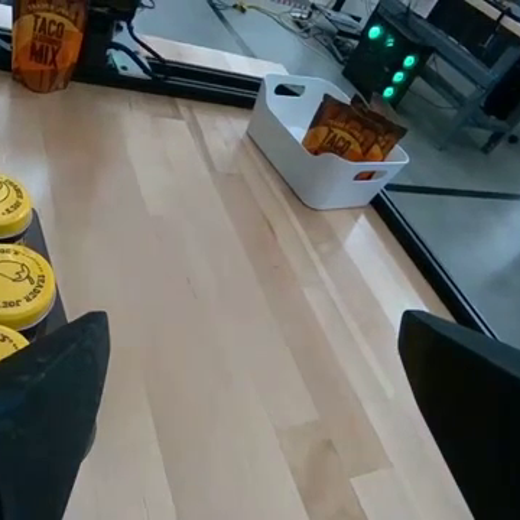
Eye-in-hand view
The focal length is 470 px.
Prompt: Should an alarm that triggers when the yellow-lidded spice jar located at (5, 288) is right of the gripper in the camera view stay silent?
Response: Yes

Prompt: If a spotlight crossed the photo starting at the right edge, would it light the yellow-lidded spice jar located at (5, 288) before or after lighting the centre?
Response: After

